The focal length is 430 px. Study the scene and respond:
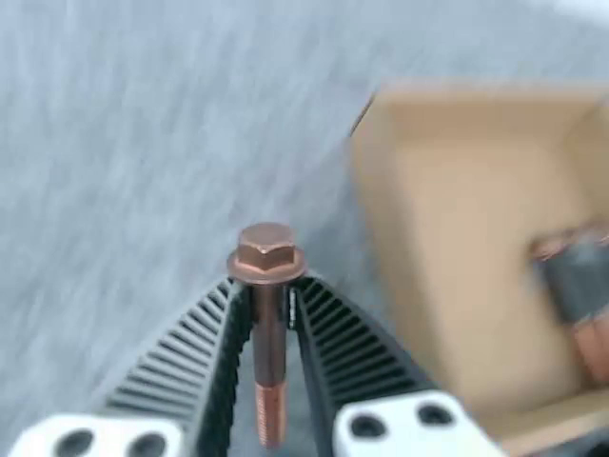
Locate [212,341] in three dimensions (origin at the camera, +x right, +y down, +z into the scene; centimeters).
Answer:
(-2.1, 2.5, 9.8)

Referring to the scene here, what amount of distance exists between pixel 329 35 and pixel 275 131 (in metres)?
0.087

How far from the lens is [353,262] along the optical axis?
0.207 m

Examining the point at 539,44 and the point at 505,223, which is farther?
the point at 539,44

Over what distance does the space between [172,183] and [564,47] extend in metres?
0.304

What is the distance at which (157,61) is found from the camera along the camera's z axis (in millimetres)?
237

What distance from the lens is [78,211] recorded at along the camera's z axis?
0.191 metres

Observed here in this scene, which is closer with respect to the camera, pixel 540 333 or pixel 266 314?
pixel 266 314

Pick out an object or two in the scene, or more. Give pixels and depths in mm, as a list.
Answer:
- bolt (266, 259): 110 mm

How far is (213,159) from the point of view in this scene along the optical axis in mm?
217

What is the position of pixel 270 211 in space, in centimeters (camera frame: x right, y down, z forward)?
(-1.6, -0.9, 21.1)

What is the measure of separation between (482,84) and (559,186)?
0.269 feet

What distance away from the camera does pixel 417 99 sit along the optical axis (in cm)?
20.7

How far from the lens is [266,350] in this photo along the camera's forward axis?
12.2cm

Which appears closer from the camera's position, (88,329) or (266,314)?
(266,314)

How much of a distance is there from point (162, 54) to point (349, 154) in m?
0.118

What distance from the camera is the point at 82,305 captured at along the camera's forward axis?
6.86 inches

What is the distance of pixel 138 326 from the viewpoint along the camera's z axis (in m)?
0.175
